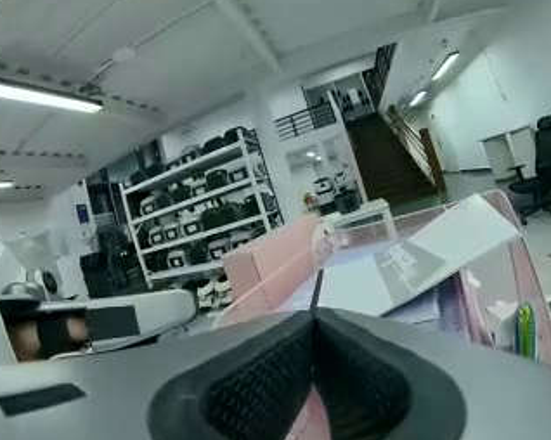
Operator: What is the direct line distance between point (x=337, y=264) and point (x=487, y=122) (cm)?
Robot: The 3D distance between point (x=337, y=264) and point (x=487, y=122) comes to 479.7 cm.
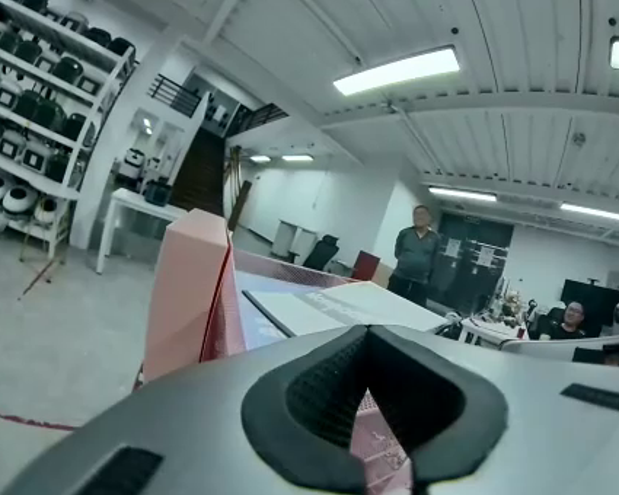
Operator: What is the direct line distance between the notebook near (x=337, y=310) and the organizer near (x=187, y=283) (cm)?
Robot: The 3D distance between the notebook near (x=337, y=310) and the organizer near (x=187, y=283) comes to 20.9 cm.
